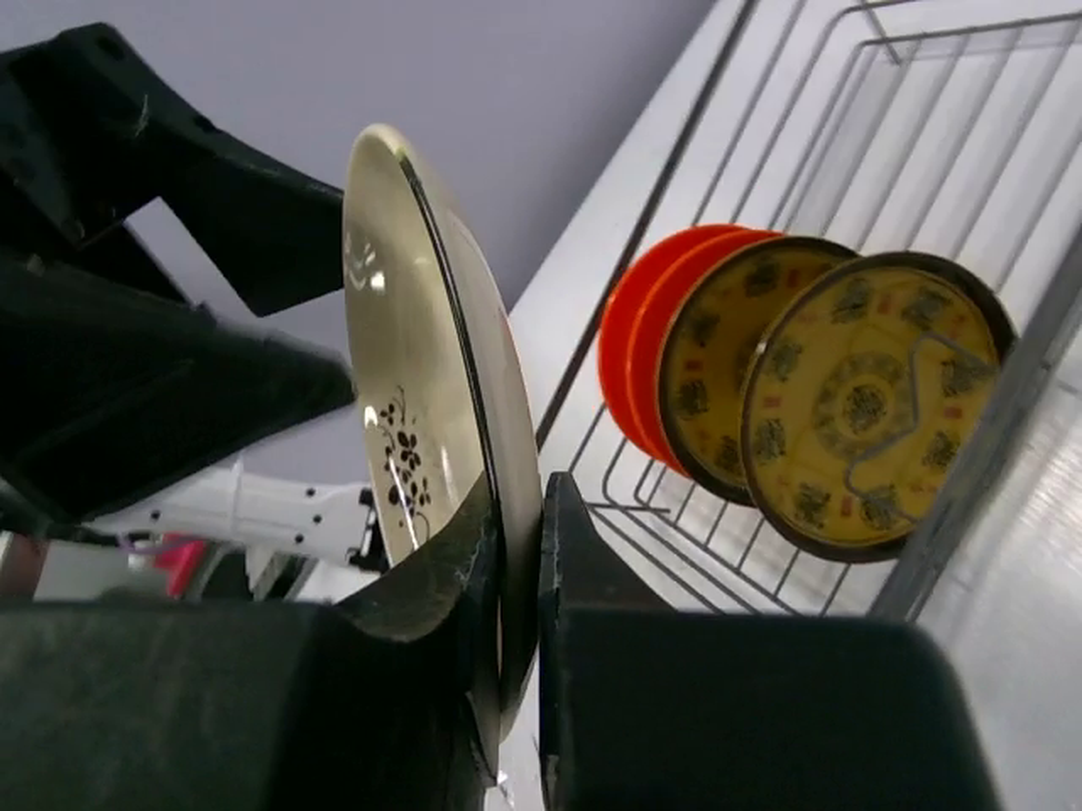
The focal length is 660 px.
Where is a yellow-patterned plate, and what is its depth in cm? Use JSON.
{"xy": [873, 372], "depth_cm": 31.3}
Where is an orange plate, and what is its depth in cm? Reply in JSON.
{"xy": [648, 269], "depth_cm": 36.7}
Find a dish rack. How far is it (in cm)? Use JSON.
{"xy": [891, 125], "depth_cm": 43.4}
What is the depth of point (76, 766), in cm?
2.9
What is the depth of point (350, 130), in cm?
63.9
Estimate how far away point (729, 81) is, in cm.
57.7
